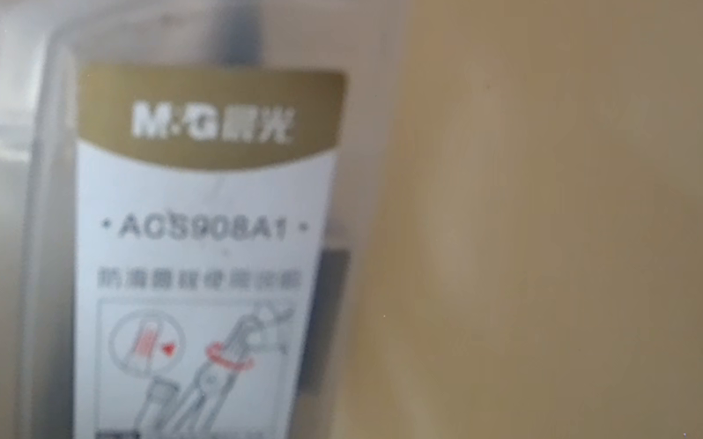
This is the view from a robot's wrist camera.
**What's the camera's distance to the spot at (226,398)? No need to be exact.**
It's about 7 centimetres away.

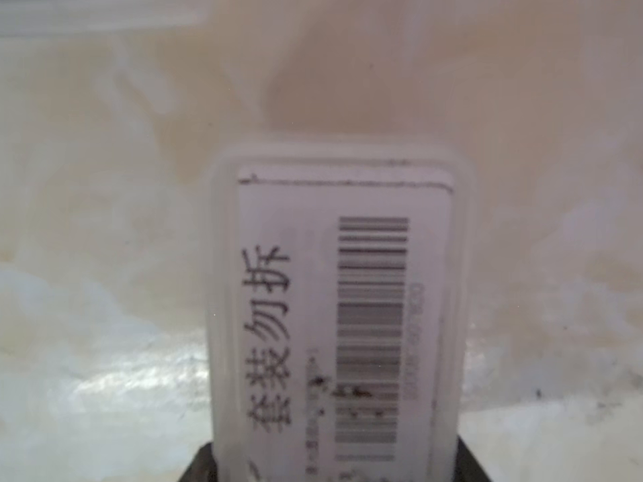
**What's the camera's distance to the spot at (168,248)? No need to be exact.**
It's about 10 centimetres away.

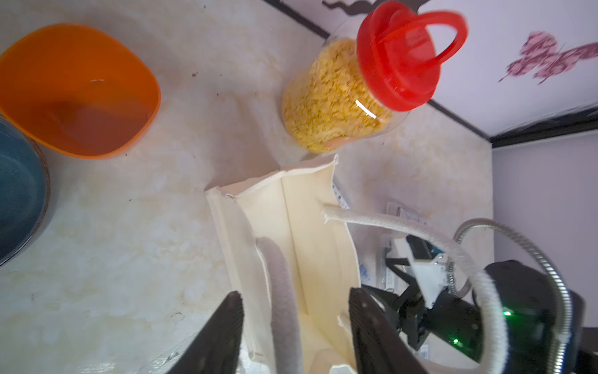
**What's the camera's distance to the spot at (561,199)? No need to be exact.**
It's about 65 centimetres away.

